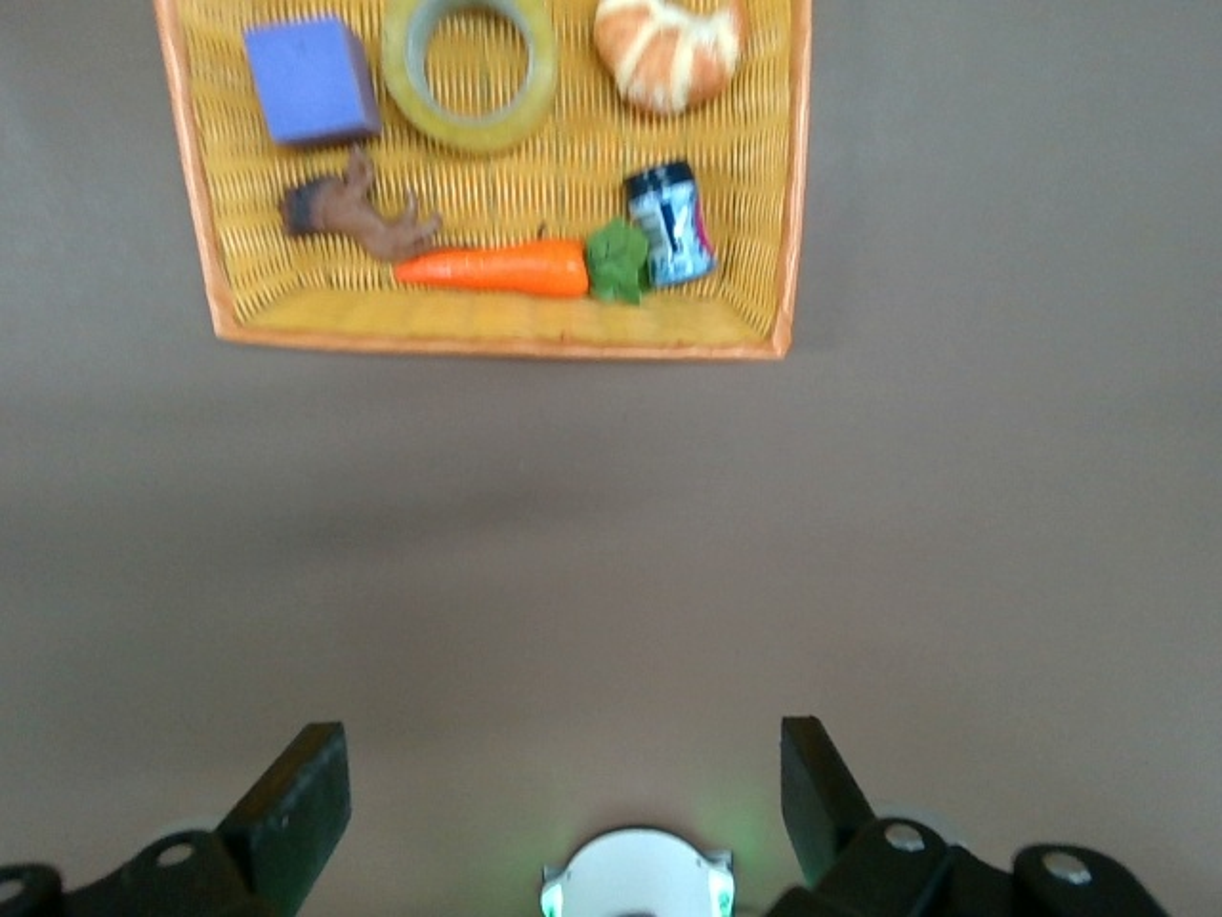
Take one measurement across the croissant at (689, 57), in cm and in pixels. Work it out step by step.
Real size ≈ 8.9 cm
Opposite edges: (602, 57), (737, 57)
Apparent size = 737 - 602 = 135 px
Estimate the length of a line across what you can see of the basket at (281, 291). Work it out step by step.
Real size ≈ 39.8 cm
Opposite edges: (186, 179), (804, 179)
Apparent size = 804 - 186 = 618 px
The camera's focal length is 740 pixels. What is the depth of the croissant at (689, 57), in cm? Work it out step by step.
Depth = focal length · real size / apparent size = 740 · 8.9 / 135 = 48.8 cm
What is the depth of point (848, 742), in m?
0.67
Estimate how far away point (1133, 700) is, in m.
0.67
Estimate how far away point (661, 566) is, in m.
0.62
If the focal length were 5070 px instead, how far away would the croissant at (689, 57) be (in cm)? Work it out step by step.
Depth = focal length · real size / apparent size = 5070 · 8.9 / 135 = 334.2 cm
